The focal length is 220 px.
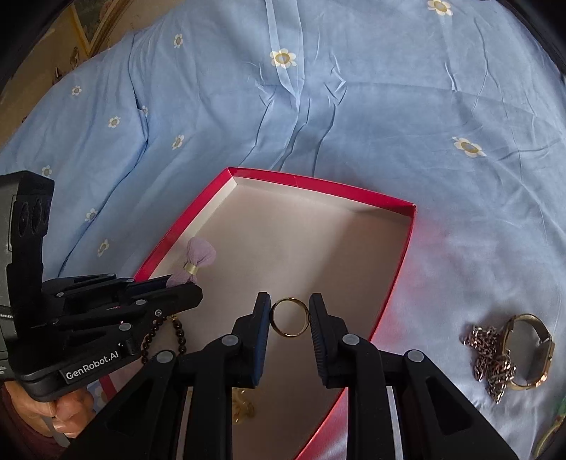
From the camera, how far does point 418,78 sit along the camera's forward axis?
21.8 cm

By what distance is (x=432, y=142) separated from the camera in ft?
0.666

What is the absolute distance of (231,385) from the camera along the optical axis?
0.212ft

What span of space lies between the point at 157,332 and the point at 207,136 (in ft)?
1.307

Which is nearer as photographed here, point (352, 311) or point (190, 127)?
point (352, 311)

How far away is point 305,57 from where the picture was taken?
275 millimetres

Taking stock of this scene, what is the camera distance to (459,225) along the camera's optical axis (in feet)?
0.459

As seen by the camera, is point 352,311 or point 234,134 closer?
point 352,311

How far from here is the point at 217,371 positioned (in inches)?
2.41

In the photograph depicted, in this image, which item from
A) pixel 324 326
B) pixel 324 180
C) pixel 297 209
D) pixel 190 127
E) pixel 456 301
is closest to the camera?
pixel 324 326

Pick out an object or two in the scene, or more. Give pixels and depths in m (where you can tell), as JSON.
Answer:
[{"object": "chain", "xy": [499, 372]}, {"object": "yellow clip", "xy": [244, 407], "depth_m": 0.114}, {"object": "yellow-green hair tie", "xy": [552, 428]}, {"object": "gold ring", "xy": [289, 317]}]

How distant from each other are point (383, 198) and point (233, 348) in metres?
0.153

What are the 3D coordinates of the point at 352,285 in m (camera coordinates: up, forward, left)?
(-0.031, 0.152, -0.047)

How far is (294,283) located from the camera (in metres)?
0.168

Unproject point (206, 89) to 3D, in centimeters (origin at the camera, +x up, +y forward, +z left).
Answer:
(34.8, 37.9, 18.5)

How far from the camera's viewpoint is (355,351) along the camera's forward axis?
71mm

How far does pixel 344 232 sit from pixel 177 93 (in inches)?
22.45

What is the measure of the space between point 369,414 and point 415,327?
0.334 feet
